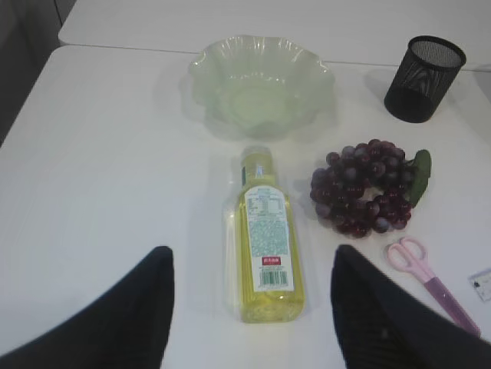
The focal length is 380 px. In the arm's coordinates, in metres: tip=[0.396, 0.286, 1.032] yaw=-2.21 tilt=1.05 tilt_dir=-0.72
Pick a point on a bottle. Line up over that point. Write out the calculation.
Bottle: at (268, 236)
Where the gripper would land: below the picture
Gap right in the picture ~ 0.047 m
Gap up in the picture ~ 0.132 m
Picture right, in the arm's axes = (cos(yaw), sin(yaw)) = (cos(-2.21), sin(-2.21)) = (-0.597, -0.803)
Picture up, in the arm's axes = (-sin(yaw), cos(yaw)) = (0.803, -0.597)
Move = gap right * picture right + gap up * picture up = 0.047 * (-0.597, -0.803) + 0.132 * (0.803, -0.597) = (0.078, -0.117) m
New position = tip + move = (0.396, 0.286) + (0.078, -0.117) = (0.474, 0.169) m
Length of the move = sqrt(0.078**2 + (-0.117)**2) = 0.141 m
Lined up to begin with (within 0.02 m)? 0.141 >= 0.02, so no
